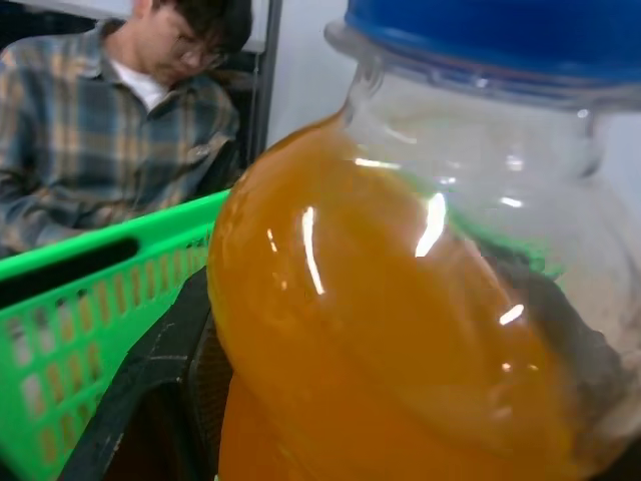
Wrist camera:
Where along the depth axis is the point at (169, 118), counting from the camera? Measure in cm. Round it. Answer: 84 centimeters or so.
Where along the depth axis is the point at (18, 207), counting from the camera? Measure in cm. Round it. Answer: 73 centimeters or so.
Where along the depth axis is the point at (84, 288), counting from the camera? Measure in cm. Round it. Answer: 26 centimeters or so.
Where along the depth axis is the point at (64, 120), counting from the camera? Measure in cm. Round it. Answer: 74 centimeters or so.
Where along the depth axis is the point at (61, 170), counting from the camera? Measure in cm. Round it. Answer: 76 centimeters or so.
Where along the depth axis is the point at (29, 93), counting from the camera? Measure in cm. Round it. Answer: 71 centimeters or so.
